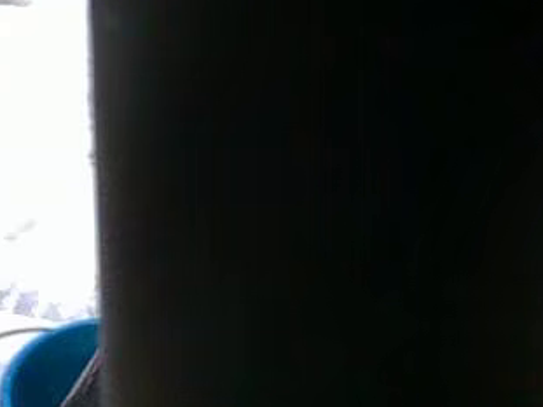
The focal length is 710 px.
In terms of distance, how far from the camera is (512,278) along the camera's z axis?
0.195 ft

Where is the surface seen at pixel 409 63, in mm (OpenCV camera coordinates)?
(10, -11, 56)

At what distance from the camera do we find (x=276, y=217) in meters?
0.058

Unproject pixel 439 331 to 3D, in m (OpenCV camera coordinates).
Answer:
(0.014, 0.011, 0.061)

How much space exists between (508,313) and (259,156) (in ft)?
0.079

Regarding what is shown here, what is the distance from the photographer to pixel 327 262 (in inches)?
2.31

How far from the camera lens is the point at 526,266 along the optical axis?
5.9cm

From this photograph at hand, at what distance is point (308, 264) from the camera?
5.9cm

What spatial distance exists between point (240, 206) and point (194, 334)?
0.014 metres

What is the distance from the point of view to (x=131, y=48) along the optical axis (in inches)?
2.35

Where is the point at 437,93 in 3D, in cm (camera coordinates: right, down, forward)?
(1.2, -0.8, 5.6)

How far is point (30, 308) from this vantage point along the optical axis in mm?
1301

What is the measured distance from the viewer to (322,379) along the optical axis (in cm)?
6.2

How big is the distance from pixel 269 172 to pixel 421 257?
0.045 feet

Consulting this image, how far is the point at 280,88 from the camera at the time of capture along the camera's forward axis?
0.186 ft
